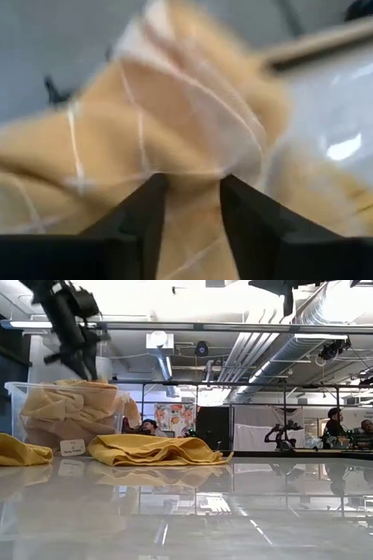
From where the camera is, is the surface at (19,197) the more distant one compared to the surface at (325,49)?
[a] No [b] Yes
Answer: [a]
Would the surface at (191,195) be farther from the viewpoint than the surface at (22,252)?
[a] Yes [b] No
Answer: [a]
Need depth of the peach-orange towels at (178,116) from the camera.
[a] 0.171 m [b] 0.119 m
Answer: [b]
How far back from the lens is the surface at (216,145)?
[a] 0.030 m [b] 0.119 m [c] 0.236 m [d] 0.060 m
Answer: [b]
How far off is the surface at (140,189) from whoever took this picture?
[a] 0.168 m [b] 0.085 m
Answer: [b]
